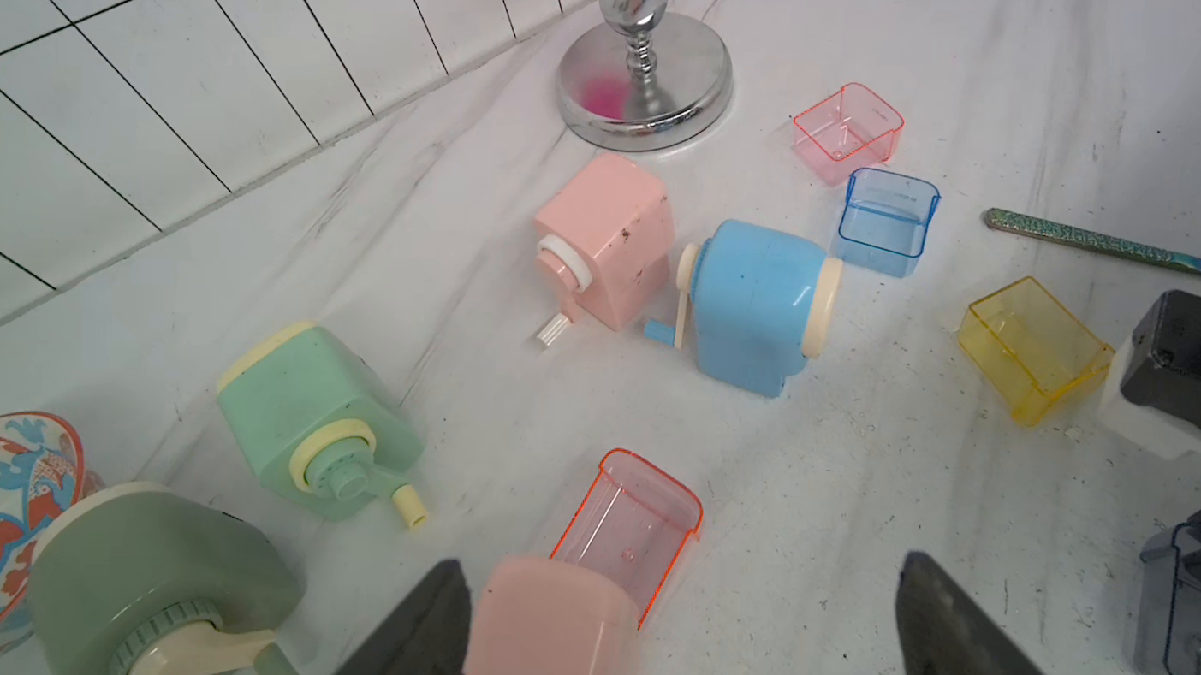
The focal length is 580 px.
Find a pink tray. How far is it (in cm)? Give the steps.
Location: (639, 516)
Opposite edges: (581, 506), (674, 562)
Apparent size = √((674 - 581)² + (562 - 506)²) = 109 px
Real size ≈ 5.3 cm
Depth = focal length × real size / apparent size = 580 × 5.3 / 109 = 28.2 cm
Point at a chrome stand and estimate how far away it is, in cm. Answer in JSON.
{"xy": [644, 81], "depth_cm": 45.5}
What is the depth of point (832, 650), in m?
0.254
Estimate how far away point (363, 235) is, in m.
0.417
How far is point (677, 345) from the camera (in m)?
0.327
